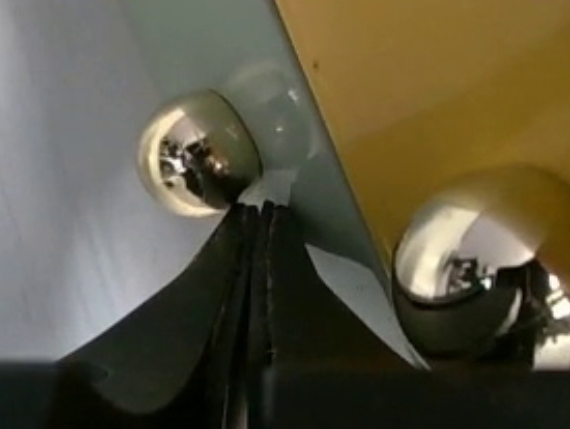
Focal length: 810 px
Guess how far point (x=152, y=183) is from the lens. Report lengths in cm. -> About 14.8 cm
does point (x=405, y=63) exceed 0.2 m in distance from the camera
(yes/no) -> No
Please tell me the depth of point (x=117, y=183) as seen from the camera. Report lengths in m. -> About 0.202 m
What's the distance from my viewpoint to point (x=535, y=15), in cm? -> About 7.9 cm
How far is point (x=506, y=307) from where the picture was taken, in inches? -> About 3.4 in
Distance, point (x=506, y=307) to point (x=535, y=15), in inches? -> About 1.2 in
